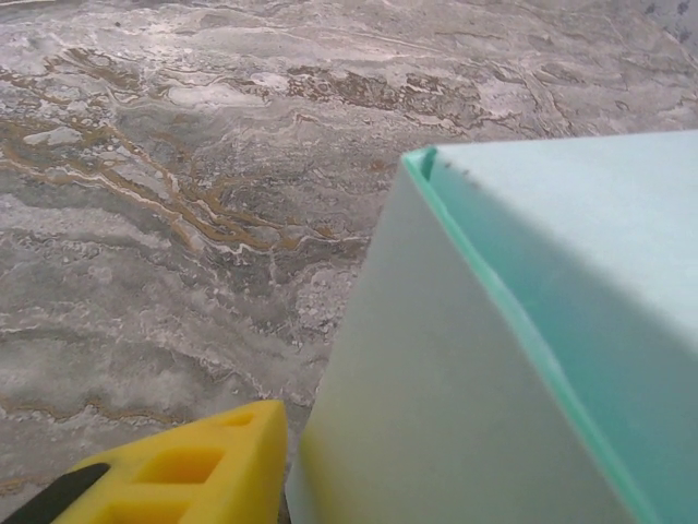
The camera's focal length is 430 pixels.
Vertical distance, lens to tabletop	126 mm
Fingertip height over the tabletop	34 mm
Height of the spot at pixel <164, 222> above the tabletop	0 mm
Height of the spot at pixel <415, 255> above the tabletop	79 mm
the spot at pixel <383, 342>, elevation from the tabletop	64 mm
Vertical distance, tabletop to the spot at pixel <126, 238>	0 mm
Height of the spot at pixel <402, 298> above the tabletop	72 mm
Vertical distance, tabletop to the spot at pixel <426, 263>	80 mm
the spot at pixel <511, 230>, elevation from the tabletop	94 mm
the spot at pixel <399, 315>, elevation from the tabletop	70 mm
